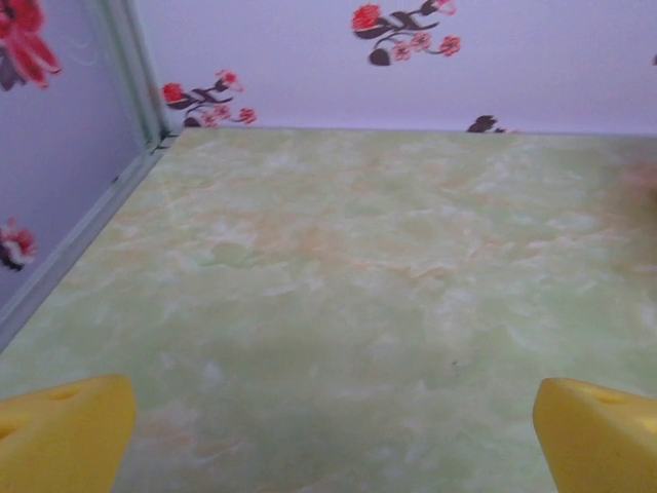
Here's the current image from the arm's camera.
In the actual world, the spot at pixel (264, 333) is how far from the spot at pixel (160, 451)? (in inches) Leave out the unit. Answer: 3.2
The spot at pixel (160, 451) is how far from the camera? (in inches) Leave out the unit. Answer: 7.6
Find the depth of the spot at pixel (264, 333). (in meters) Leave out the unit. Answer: 0.246
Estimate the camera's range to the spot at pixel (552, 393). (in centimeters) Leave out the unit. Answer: 8.7
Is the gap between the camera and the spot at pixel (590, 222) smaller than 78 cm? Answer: Yes
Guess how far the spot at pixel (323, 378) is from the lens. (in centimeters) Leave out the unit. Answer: 22.2
